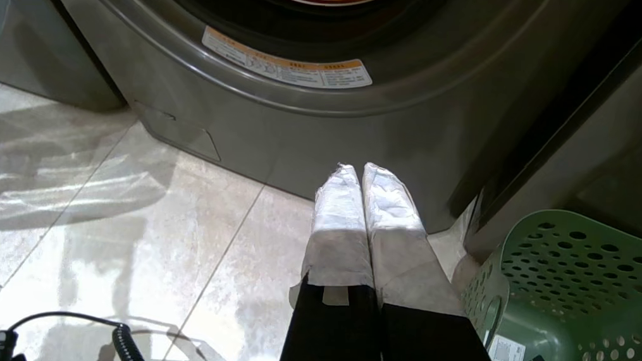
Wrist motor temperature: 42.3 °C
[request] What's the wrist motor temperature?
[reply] The wrist motor temperature is 42.3 °C.
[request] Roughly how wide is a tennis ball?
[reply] About 6.7 cm
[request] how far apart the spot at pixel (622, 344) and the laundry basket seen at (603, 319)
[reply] 41 mm.
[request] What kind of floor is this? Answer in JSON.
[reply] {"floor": "light-coloured tiles"}
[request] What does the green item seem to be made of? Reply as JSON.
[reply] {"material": "plastic"}
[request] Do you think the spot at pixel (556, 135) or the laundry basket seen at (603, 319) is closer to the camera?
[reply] The spot at pixel (556, 135).
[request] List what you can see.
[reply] Front-loading machine, green basket, gripper fingers, black cable, tiled floor, label
